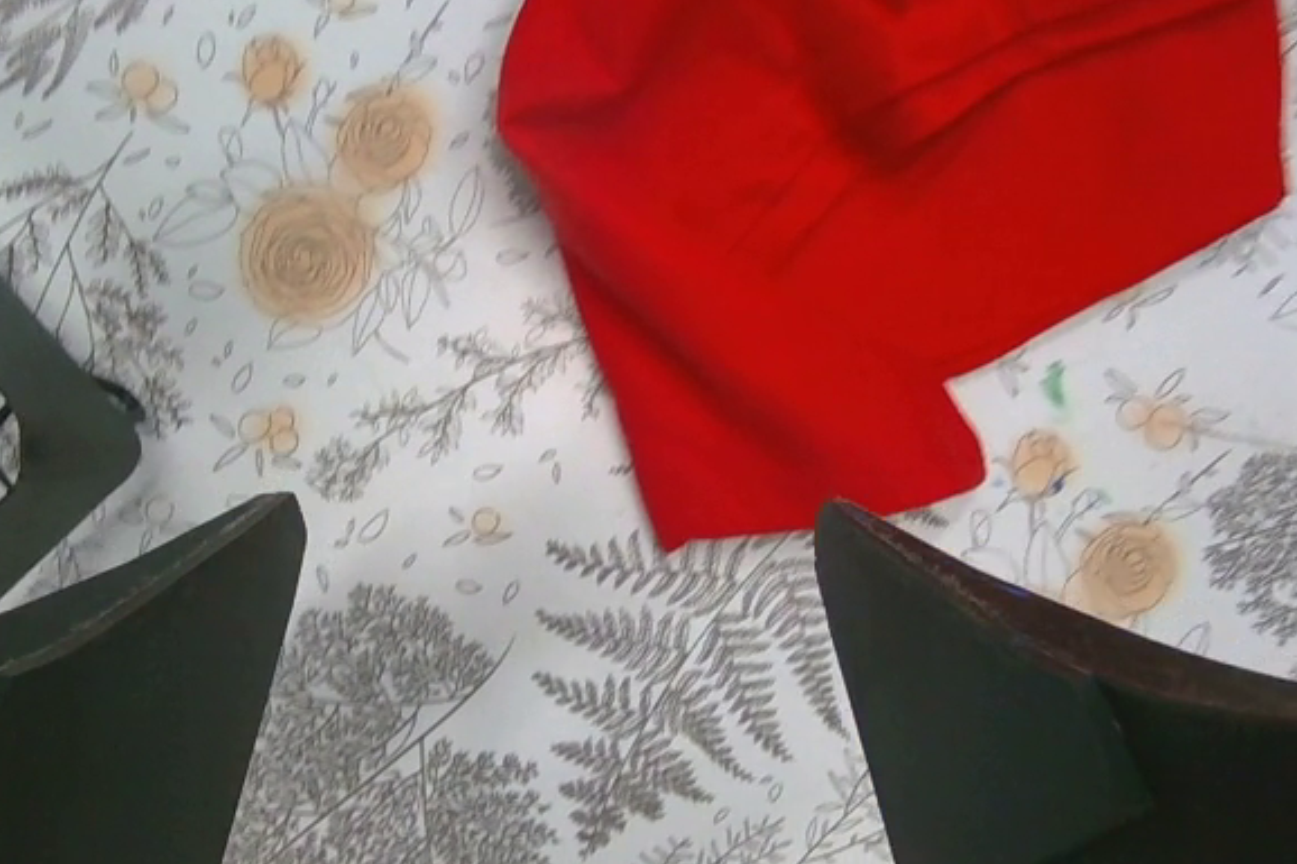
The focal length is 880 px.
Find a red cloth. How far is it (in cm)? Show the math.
Location: (847, 124)
Edges: (548, 206), (1271, 206)
Size in the image = 1271 - 548 = 723 px
Physical size ≈ 20.3 cm
Distance = focal length × physical size / size in the image = 880 × 20.3 / 723 = 24.7 cm
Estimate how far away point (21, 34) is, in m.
0.256
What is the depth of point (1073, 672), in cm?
7.7
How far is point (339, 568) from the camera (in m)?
0.253
